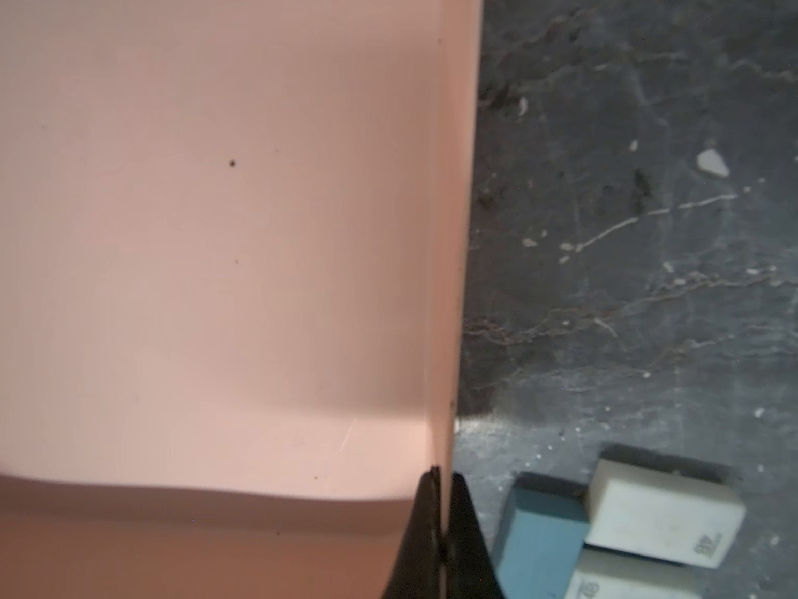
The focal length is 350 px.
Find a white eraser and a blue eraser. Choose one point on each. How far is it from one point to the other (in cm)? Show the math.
White eraser: pixel (659, 515), depth ≈ 11.1 cm
Blue eraser: pixel (545, 522), depth ≈ 11.2 cm
Gap in the image plane ≈ 3.6 cm
Depth gap = 11.2 - 11.1 = 0.1 cm
Total distance = √(gap in the image plane² + depth gap²) = √(3.6² + 0.1²) = 3.6 cm
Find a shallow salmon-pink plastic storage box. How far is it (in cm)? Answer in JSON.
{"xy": [221, 138], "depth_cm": 9.3}
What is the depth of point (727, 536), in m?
0.111
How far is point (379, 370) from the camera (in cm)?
11.0
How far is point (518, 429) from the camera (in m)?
0.114
